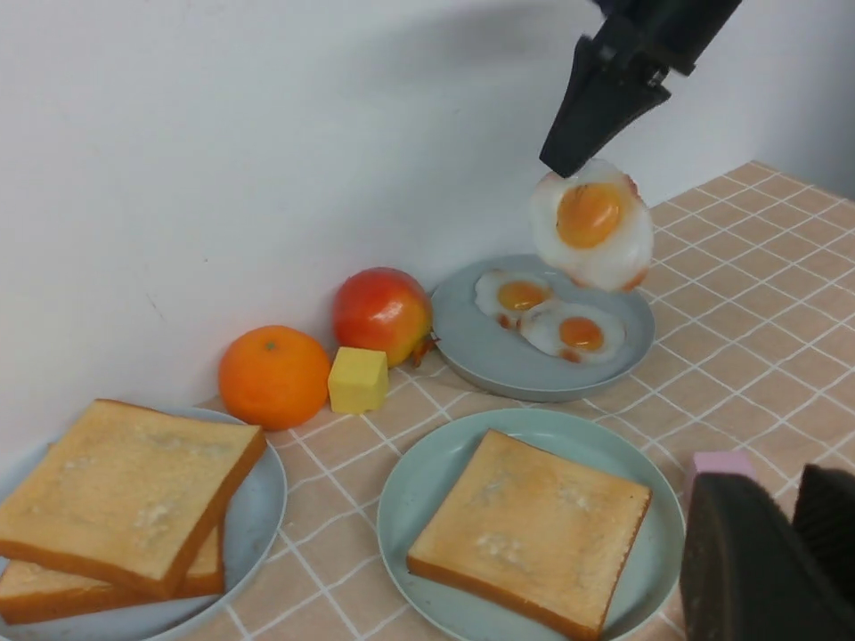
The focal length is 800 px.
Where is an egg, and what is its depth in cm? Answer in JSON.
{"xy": [589, 215], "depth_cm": 47.3}
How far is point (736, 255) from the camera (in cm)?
82.9
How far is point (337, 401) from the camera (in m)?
0.600
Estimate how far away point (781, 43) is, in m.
0.829
